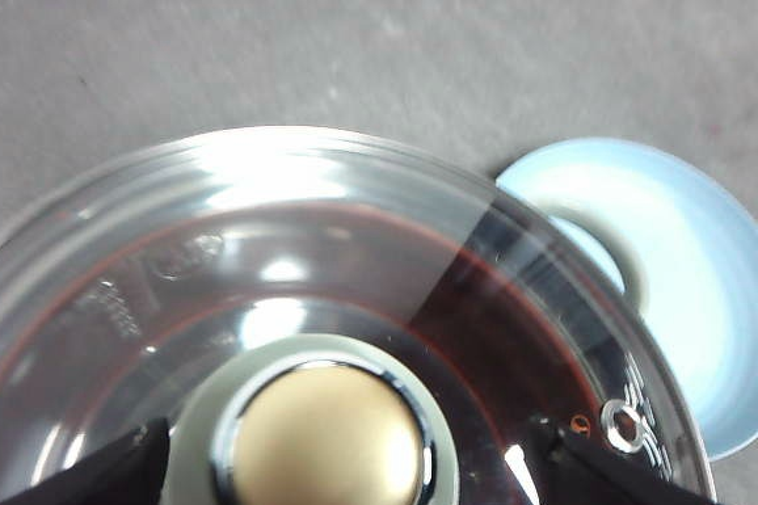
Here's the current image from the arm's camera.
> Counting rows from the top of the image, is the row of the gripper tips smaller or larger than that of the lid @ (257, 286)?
The row number is larger for the gripper tips.
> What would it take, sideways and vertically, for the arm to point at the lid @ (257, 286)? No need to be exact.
The in-plane displacement between the gripper axis and the lid @ (257, 286) amounts to 0.03 meters to the left and 0.00 meters up.
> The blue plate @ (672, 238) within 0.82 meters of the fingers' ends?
Yes.
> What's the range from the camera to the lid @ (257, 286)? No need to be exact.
In camera coordinates, the lid @ (257, 286) has a depth of 0.22 meters.
